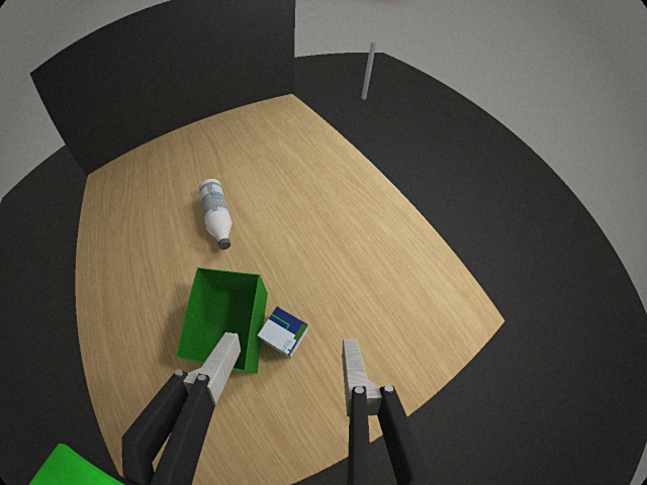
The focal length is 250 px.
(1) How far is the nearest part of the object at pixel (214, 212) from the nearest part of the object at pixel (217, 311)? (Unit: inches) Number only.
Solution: 3.5
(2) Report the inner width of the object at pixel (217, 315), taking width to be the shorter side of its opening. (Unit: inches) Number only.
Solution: 5.2
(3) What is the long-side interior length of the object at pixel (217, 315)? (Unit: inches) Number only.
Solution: 7.1
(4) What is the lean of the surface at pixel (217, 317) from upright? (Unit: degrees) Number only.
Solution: 90
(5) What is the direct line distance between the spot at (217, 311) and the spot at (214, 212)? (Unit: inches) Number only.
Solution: 9.6
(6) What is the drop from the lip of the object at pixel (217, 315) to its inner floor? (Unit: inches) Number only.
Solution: 4.1
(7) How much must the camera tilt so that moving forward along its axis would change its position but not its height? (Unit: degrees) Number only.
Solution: 58
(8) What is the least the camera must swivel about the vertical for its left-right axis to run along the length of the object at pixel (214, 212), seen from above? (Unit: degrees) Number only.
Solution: 64
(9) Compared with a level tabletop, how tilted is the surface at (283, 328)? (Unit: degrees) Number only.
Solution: 0
